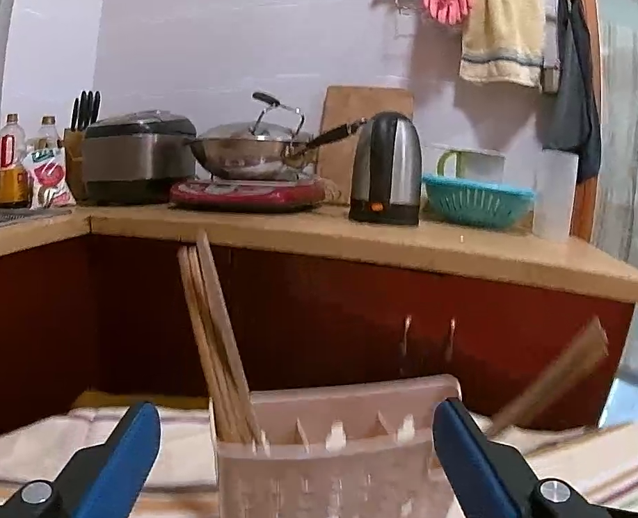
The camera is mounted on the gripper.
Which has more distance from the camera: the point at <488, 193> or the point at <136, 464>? The point at <488, 193>.
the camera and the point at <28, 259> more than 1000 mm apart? No.
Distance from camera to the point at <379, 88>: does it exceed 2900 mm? No.
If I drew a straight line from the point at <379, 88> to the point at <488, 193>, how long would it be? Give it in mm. 491 mm.
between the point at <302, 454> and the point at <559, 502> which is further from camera The point at <302, 454>.
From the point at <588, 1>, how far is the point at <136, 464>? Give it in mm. 1485 mm.
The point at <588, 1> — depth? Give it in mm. 939 mm.
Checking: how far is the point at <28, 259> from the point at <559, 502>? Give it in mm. 871 mm.
